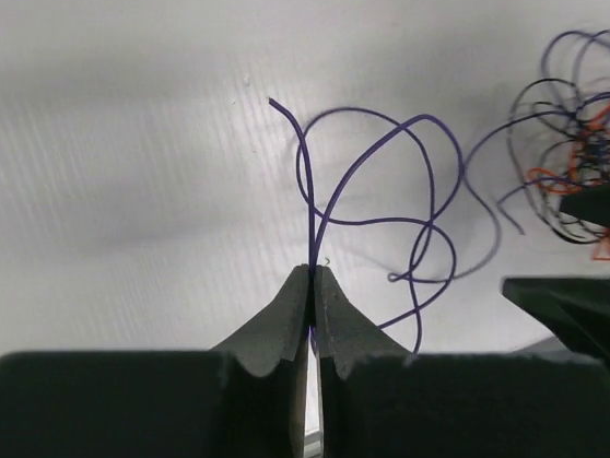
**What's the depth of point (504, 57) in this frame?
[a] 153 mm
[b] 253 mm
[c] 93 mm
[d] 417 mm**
b

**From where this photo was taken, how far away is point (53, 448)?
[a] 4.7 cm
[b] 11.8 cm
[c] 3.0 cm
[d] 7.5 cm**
c

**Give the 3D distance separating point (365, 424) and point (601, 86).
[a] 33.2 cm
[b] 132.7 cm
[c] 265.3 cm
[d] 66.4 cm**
a

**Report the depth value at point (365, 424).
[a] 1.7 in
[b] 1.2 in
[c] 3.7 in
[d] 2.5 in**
b

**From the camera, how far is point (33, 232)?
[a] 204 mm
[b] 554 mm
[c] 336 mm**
a

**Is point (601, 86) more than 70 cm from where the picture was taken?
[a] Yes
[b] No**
b

